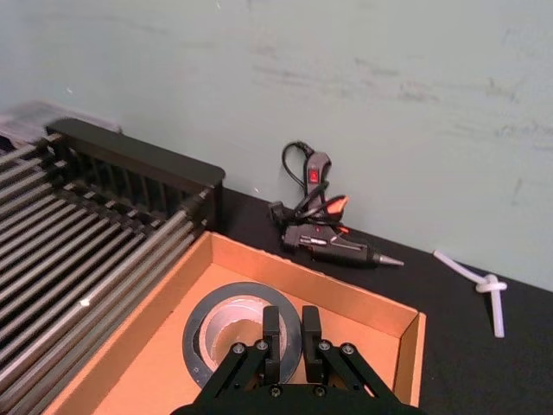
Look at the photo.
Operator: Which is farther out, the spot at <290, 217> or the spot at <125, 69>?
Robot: The spot at <125, 69>.
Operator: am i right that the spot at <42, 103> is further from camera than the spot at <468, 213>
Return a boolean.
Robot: True
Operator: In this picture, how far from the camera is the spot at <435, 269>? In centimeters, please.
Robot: 35.8 centimeters.
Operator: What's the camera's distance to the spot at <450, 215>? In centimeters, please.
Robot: 33.9 centimeters.
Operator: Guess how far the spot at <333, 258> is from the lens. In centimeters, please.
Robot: 34.7 centimeters.
